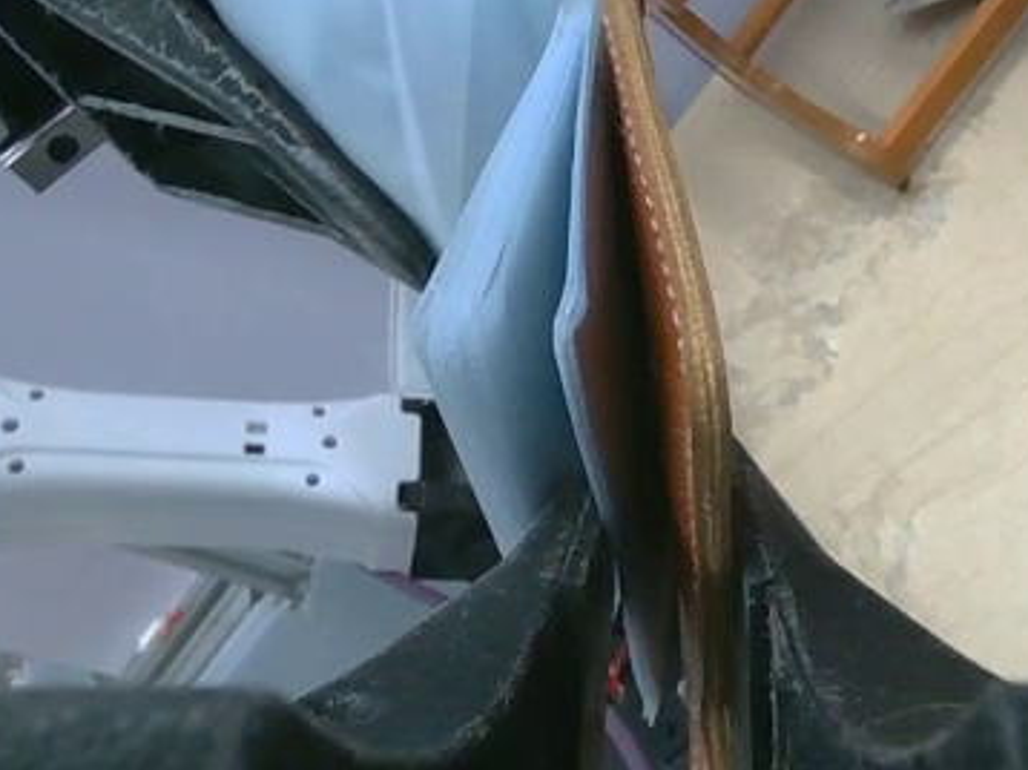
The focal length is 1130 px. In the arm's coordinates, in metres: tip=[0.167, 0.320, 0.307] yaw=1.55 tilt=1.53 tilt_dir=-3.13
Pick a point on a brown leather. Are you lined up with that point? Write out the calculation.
Brown leather: at (684, 308)
Spot straight below the gripper: (665, 493)
Offset right in the picture: about 0.025 m
Offset up in the picture: about 0.003 m
Picture right, in the arm's axes = (cos(yaw), sin(yaw)) = (cos(1.55), sin(1.55)) = (0.021, 1.000)
Picture up, in the arm's axes = (-sin(yaw), cos(yaw)) = (-1.000, 0.021)
Move = offset right * picture right + offset up * picture up = 0.025 * (0.021, 1.000) + 0.003 * (-1.000, 0.021) = (-0.002, 0.025) m
Target = tip + move = (0.167, 0.320) + (-0.002, 0.025) = (0.165, 0.345) m
Distance to move = sqrt((-0.002)^2 + 0.025^2) = 0.025 m
Lined up (within 0.02 m)? 0.025 >= 0.02, so no
